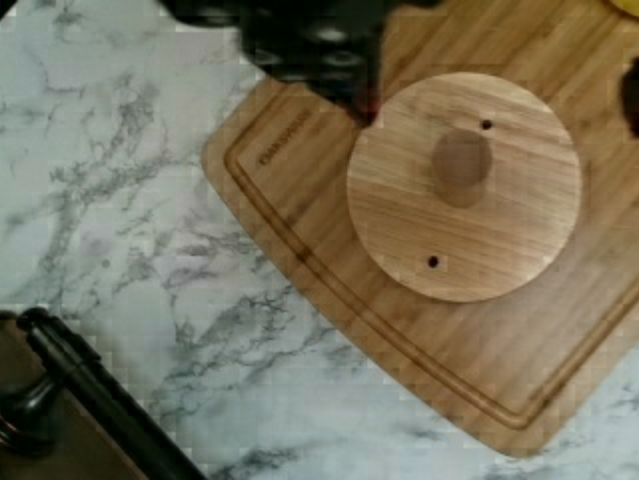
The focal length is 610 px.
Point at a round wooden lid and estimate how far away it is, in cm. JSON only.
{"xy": [464, 185], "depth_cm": 30.9}
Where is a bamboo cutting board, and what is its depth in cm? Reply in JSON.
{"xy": [504, 359], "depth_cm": 38.4}
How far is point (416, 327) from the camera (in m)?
0.393
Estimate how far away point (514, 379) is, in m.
0.382
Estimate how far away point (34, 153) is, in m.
0.466
